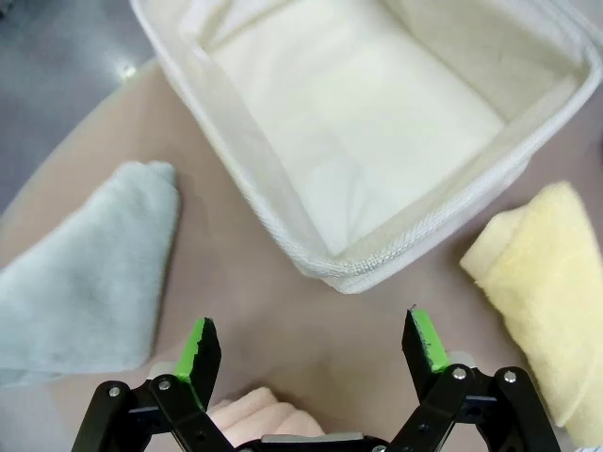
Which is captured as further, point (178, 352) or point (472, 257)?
point (178, 352)

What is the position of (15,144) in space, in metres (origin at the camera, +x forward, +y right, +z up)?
(1.547, -1.777, 0.535)

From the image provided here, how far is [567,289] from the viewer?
0.169 metres

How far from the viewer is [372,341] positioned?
0.259 meters

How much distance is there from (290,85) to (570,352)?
31.0 centimetres

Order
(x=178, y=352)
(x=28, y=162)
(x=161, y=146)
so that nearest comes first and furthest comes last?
(x=178, y=352) → (x=161, y=146) → (x=28, y=162)

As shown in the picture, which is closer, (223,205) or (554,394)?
(554,394)

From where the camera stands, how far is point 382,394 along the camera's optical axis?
0.252 m

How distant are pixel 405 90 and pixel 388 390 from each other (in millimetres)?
253

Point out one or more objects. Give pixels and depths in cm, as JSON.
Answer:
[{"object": "pale green cone", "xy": [86, 273], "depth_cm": 21.4}]

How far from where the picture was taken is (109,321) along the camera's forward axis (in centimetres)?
22.9

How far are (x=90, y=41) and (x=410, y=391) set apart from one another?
2276mm

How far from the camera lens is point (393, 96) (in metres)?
0.271

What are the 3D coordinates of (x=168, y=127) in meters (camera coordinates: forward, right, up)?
(0.312, -0.131, 0.102)

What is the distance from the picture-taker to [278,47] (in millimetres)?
294

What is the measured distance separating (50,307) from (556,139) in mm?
439

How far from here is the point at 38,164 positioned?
1.465 meters

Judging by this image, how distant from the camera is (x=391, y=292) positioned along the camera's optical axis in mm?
261
